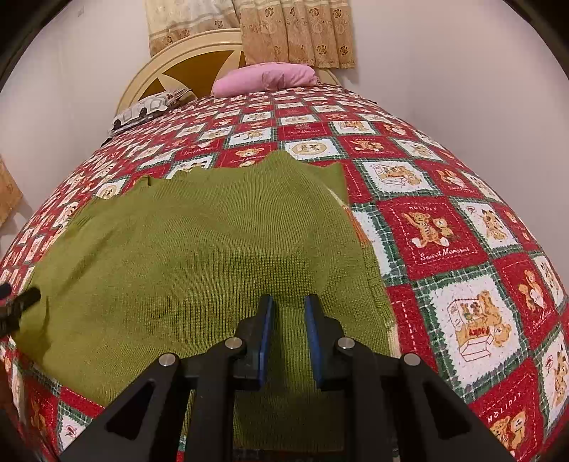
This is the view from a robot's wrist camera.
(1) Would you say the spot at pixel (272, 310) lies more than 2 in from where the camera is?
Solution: Yes.
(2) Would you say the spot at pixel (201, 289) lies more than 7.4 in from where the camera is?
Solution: No.
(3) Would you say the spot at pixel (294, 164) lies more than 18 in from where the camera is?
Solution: No.
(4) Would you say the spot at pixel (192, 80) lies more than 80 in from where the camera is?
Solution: No.
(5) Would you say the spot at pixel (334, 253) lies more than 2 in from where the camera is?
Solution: Yes.
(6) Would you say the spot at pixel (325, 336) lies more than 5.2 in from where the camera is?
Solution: No.
